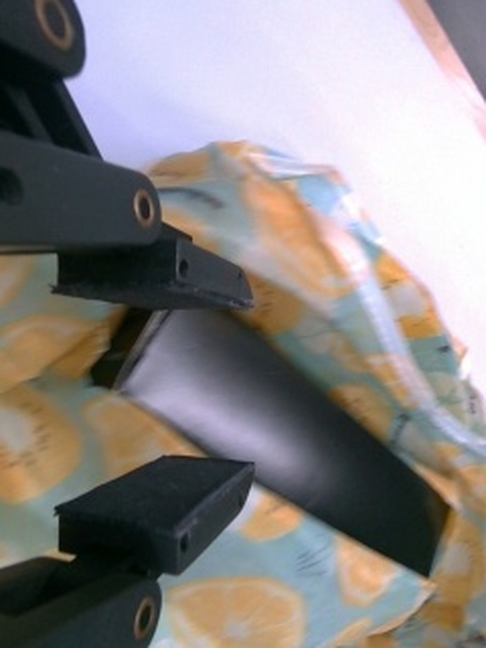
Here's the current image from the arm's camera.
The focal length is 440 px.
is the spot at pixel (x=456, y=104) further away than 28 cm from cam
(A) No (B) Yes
(B) Yes
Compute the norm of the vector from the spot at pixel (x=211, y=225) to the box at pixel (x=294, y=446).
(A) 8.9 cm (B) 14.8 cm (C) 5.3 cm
(A) 8.9 cm
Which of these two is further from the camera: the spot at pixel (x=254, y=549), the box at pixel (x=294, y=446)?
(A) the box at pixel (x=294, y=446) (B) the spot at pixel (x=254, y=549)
(A) the box at pixel (x=294, y=446)
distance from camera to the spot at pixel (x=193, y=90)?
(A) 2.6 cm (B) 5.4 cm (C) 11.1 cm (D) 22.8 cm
(D) 22.8 cm
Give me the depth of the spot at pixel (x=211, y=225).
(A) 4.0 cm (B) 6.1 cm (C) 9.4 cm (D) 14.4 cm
(D) 14.4 cm
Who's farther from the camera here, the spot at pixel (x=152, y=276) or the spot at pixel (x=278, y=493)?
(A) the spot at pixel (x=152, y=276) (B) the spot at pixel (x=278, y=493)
(B) the spot at pixel (x=278, y=493)
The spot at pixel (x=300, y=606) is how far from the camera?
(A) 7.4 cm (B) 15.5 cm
(B) 15.5 cm
